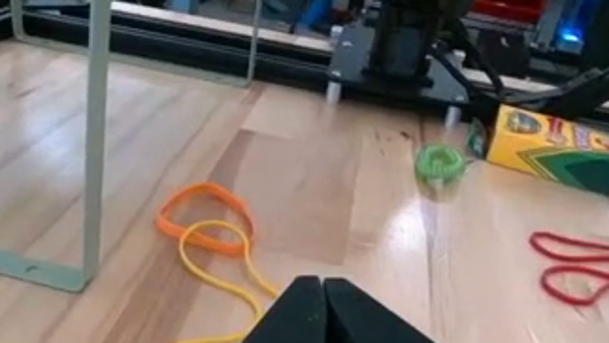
Camera distance of the spot at pixel [166, 174] (mm)? Roughly is fine. Answer in JSON. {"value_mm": 383}
If I'm looking through this camera, how far away is the spot at pixel [574, 304] (mm)? Roughly is fine. Answer in JSON. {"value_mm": 330}
How far off is the spot at pixel [310, 49] from whoever took this picture (mm)? Roughly is fine. Answer in JSON. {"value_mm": 610}
I'd like to know which is nearer the camera: the spot at pixel [285, 236] or the spot at pixel [587, 106]. Answer in JSON. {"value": "spot at pixel [285, 236]"}
Estimate the camera's range to the spot at pixel [300, 221]. Give it in mm. Roughly is fine. Answer in JSON. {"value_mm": 358}
Quick one: depth of the spot at pixel [353, 179] (mm)? Roughly is fine. Answer in JSON. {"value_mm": 418}
